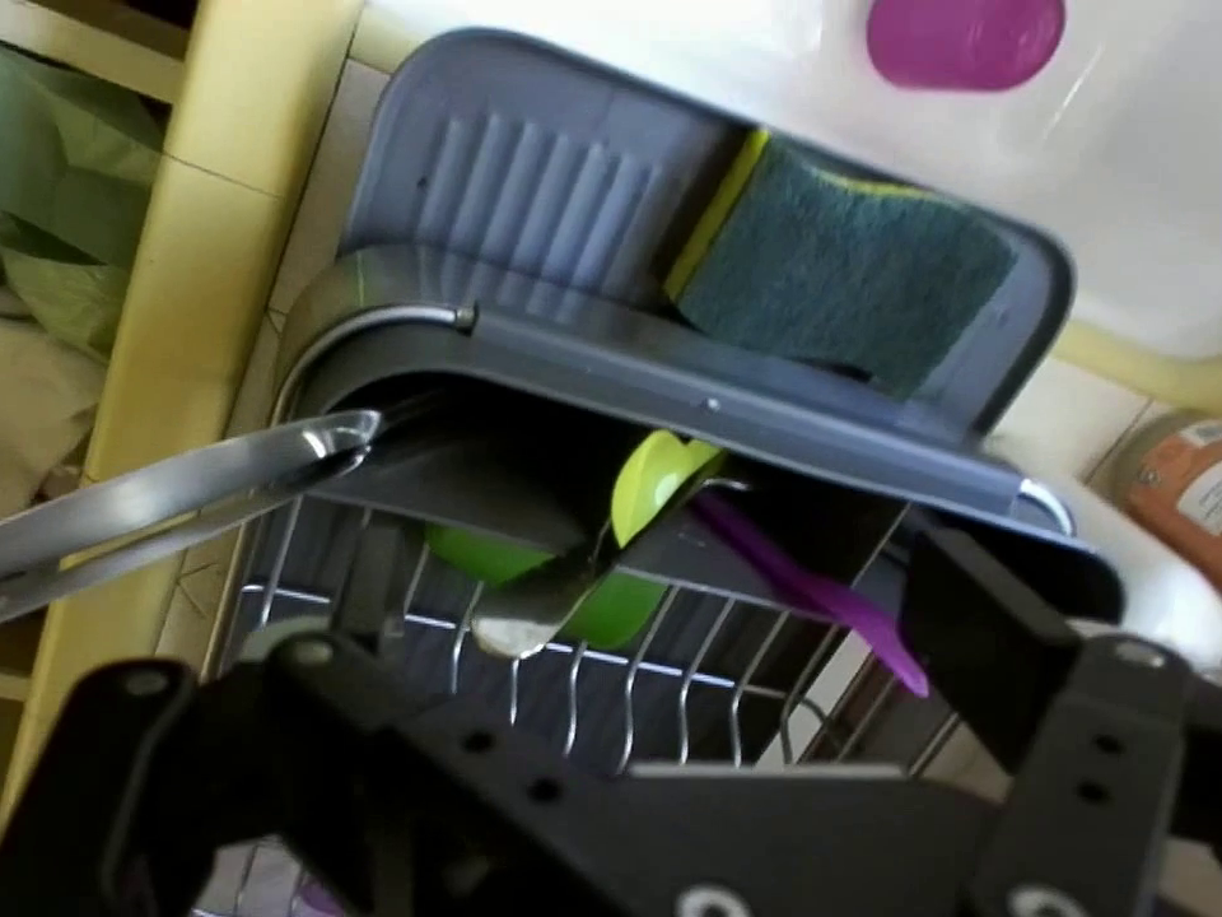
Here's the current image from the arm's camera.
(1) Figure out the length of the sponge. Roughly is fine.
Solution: 12 cm
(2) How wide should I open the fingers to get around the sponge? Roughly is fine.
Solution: 7 cm
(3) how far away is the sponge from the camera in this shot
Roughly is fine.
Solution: 36 cm
